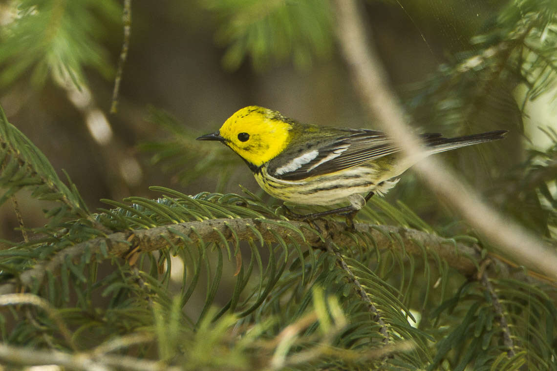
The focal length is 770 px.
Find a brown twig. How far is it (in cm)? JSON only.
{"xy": [499, 315], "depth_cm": 27.0}
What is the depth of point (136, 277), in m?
0.225
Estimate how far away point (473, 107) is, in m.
0.345
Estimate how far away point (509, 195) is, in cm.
32.9
